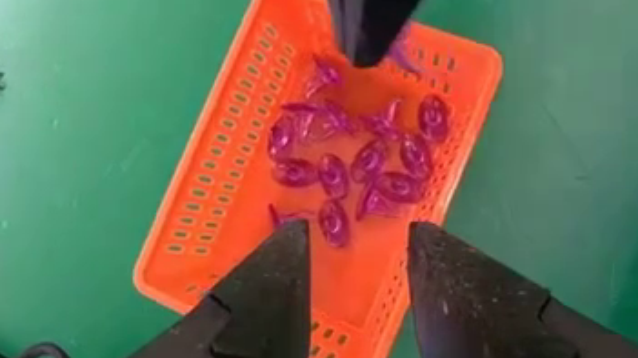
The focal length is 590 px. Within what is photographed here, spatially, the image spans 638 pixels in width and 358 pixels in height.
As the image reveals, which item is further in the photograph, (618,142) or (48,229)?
(48,229)

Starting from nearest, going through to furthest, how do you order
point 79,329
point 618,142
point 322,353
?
point 322,353 → point 618,142 → point 79,329

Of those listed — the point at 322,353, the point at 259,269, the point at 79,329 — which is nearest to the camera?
the point at 259,269

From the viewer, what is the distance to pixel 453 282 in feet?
0.271

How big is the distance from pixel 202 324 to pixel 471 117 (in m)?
0.195

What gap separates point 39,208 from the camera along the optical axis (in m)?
0.335

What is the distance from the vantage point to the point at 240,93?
10.69 inches

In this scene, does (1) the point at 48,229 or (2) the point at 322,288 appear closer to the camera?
(2) the point at 322,288

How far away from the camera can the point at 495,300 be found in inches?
2.96

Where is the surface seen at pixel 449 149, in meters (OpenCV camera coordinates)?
(0.060, -0.014, 0.274)

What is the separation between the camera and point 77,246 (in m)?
0.328

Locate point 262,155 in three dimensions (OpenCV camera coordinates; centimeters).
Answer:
(-3.0, -1.3, 30.6)

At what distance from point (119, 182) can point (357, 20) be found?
197mm

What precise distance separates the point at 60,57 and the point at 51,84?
17mm

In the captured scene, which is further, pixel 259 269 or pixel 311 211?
pixel 311 211

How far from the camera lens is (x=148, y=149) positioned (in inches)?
12.84

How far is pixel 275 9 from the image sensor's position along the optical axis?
10.60 inches

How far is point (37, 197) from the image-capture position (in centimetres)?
33.6

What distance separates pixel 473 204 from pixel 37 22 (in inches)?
10.84

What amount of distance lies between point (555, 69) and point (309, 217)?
14.2 centimetres

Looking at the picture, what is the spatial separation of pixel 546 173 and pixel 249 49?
153 millimetres

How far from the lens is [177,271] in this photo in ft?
0.899

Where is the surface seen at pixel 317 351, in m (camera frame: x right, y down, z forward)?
(-0.001, 0.075, 0.260)
